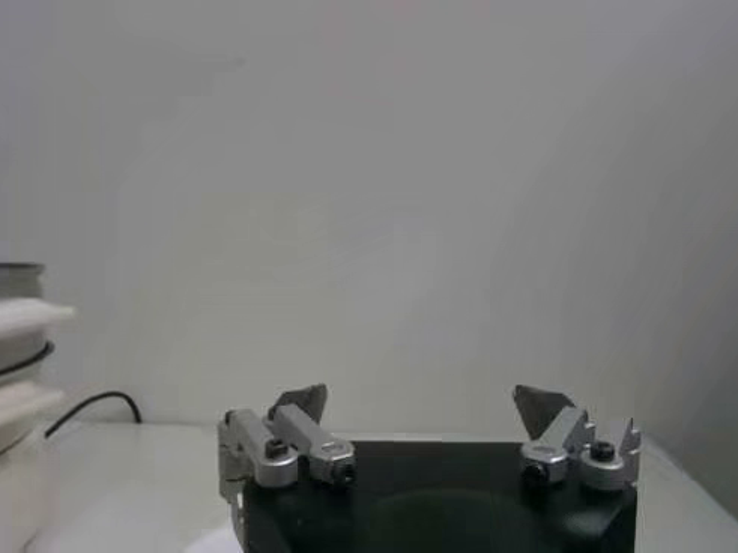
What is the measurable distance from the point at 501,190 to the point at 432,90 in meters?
0.145

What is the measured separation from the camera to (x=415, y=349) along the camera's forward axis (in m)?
0.614

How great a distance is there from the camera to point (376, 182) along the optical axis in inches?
23.81

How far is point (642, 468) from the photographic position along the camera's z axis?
19.05 inches

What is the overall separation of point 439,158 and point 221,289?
1.052 ft

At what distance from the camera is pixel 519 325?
1.951 feet

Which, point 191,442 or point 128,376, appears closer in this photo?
point 191,442

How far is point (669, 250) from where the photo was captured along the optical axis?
0.563 meters

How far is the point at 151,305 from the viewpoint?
659mm

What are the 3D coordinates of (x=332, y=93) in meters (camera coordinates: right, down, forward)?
(-0.043, -0.223, 0.604)

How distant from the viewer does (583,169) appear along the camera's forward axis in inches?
22.42

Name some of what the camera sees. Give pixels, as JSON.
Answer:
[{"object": "cable", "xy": [119, 394]}]

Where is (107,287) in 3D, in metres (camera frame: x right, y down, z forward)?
(-0.343, 0.015, 0.667)

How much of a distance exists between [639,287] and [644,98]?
222 millimetres

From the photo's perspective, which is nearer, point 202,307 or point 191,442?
point 191,442

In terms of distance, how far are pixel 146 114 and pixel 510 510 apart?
2.166ft

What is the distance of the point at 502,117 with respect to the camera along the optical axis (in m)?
0.578

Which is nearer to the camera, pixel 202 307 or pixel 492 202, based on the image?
pixel 492 202
